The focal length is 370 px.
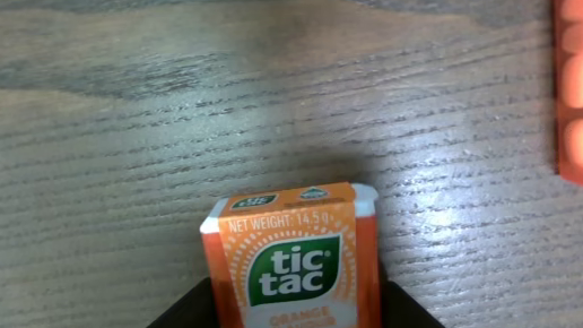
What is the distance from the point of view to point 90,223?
94 millimetres

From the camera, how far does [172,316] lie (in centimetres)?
7.6

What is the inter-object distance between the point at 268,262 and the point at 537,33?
79mm

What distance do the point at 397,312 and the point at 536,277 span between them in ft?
0.148

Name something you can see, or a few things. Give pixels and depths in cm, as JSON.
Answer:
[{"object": "counter", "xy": [110, 132], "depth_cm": 8.9}, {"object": "orange box", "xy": [295, 268], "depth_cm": 7.9}]

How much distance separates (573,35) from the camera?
3.07 inches

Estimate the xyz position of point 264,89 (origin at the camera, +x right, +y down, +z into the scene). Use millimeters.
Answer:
(-6, -17, 86)

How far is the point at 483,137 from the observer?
0.087 m

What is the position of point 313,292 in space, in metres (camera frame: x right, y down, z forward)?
(0.005, 0.028, 0.079)

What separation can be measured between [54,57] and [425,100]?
88 millimetres

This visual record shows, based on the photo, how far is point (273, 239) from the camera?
0.078 metres

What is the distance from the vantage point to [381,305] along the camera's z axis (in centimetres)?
8.2

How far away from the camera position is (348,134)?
88 millimetres

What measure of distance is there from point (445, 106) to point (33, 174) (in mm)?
103

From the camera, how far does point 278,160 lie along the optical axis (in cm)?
8.9
